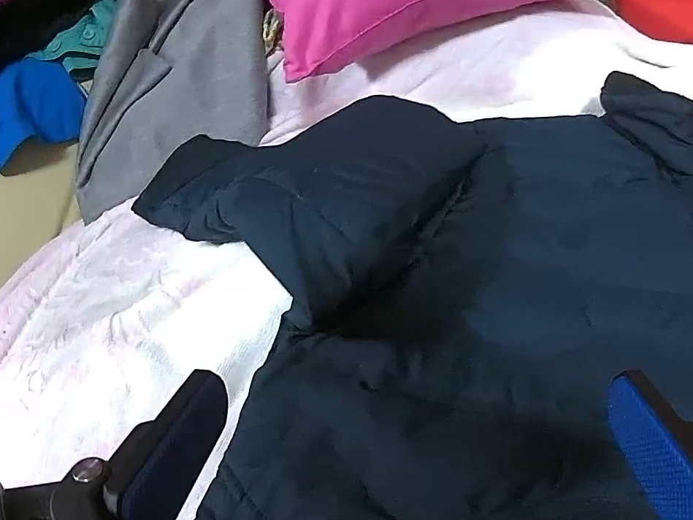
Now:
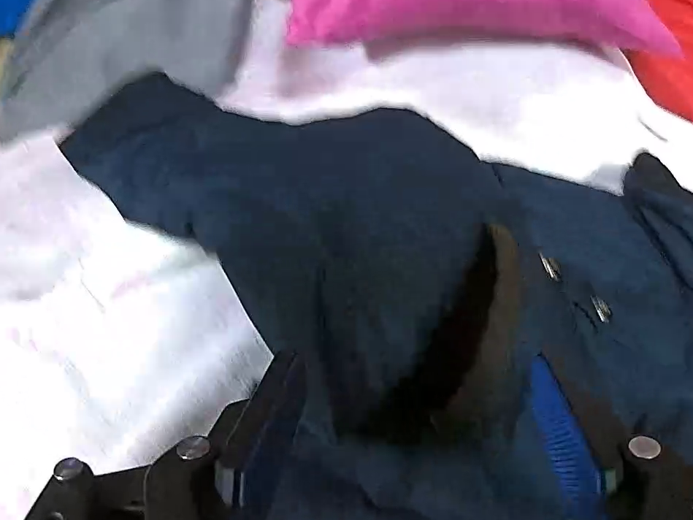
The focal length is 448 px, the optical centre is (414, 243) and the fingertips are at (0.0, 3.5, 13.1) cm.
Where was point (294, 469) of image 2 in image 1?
[307, 370]
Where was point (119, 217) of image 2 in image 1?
[185, 242]
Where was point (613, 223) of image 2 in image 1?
[593, 138]
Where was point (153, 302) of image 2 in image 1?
[215, 289]
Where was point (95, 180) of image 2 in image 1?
[163, 222]
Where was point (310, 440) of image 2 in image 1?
[322, 349]
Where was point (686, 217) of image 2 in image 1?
[652, 109]
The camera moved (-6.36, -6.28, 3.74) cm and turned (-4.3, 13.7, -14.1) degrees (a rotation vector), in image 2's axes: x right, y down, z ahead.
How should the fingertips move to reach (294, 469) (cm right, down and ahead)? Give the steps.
Same point in image 1: (307, 370)
Lens distortion: too large to triangulate
Depth ~ 15.9 cm
Right of the camera ~ -4.8 cm
Down from the camera ~ 9.1 cm
Offset = (right, down, depth) - fingertips = (-4.8, 9.1, 15.9) - (0.0, 3.5, 13.1) = (-4.8, 5.6, 2.8) cm
If I closed now, would that point be between the fingertips? no
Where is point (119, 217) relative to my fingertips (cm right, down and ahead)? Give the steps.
Same point in image 1: (185, 242)
Lens distortion: large, but it mostly cancels out here
With the camera's turn undone = (185, 242) rotated by (4.3, -13.7, 14.1) degrees = (39, 124)
Disparity in y = 124 - 217 = -93 px
Pixels from centre = 124 - 243 = -119 px
Depth = (focal length * move down - pixels from centre * move ahead) / disparity = (448 * (-6.28) - (-119) * 3.74) / (-93) = (-2813.44 - (-445.06)) / (-93) = -2368.38 / (-93) = 25.5 cm
Right of the camera ~ -20.0 cm
Down from the camera ~ -1.8 cm
Offset = (right, down, depth) - fingertips = (-20.0, -1.8, 25.5) - (0.0, 3.5, 13.1) = (-20.0, -5.3, 12.4) cm
If I closed now, would that point be between the fingertips? no
